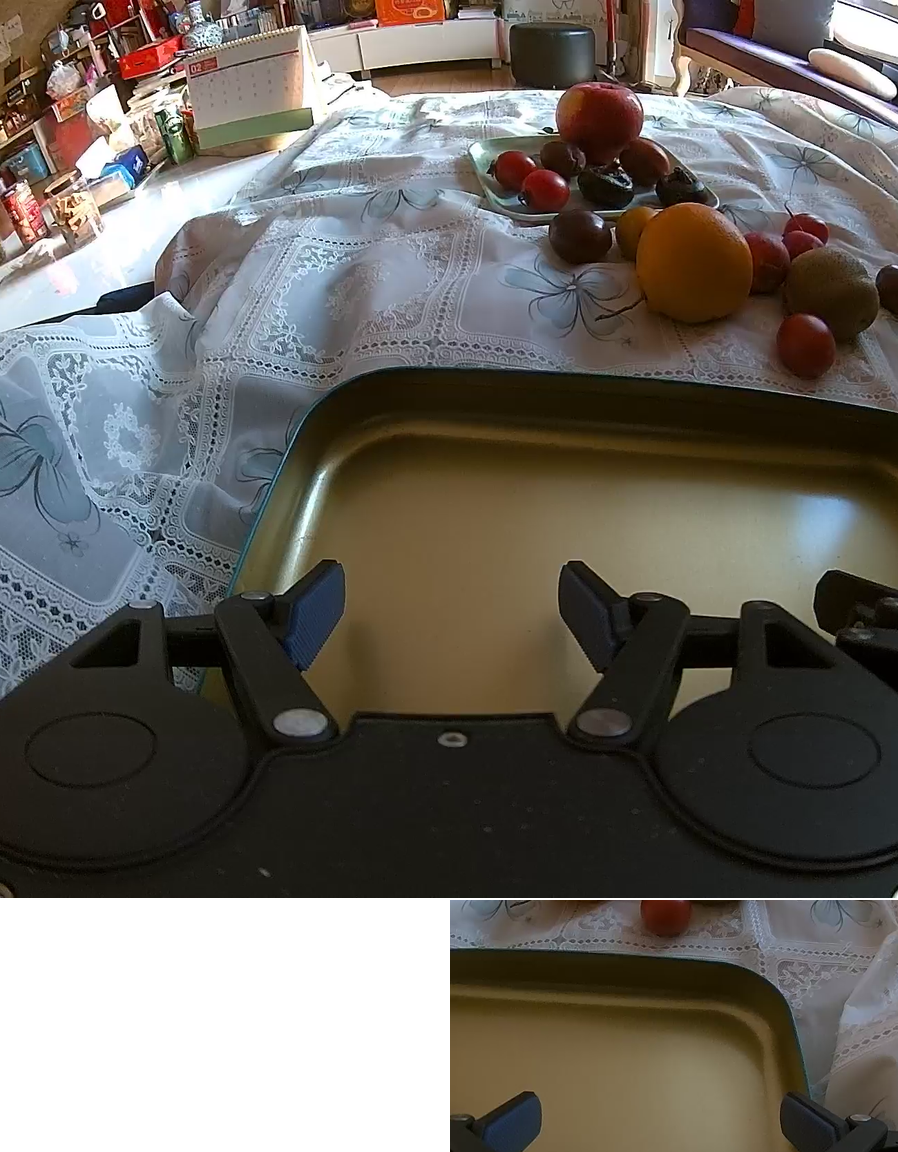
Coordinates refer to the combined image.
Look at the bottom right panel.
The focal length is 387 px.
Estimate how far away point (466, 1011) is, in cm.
21.5
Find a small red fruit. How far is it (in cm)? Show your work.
Pixel: (665, 909)
Endpoints: (640, 911), (692, 911)
Size in the image = 692 - 640 = 52 px
Actual size: about 3.3 cm
Distance from the camera = focal length * actual size / size in the image = 387 * 3.3 / 52 = 24.6 cm
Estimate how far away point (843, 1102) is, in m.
0.148
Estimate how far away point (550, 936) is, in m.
0.247
